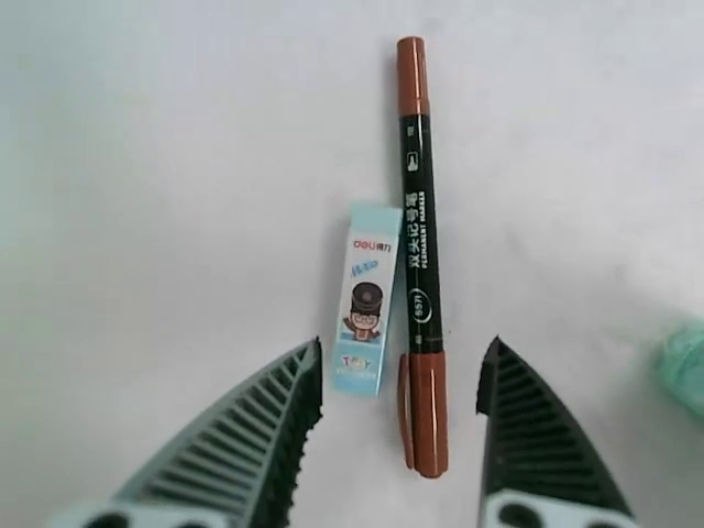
Q1. Let me know whether the spot at pixel [373, 513] is farther from the camera than 400 mm.
A1. no

Q2. Along the viewing direction, how far away is the brown-capped marker seen at [420, 253]? (in millimeters) Just the number.
A2. 164

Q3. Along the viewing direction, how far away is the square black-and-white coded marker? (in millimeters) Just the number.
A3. can't see any square black-and-white coded marker

Q4. Report the point-to-point distance between the spot at pixel [191, 123] and the light-blue eraser seen at [369, 298]. (in millimeters) Just the number.
A4. 91

Q5. What is the Euclidean distance between the spot at pixel [37, 243] and the spot at pixel [275, 242]? (in millimeters) Just the number.
A5. 91

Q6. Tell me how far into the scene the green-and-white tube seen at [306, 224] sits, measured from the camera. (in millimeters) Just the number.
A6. no green-and-white tube in this image

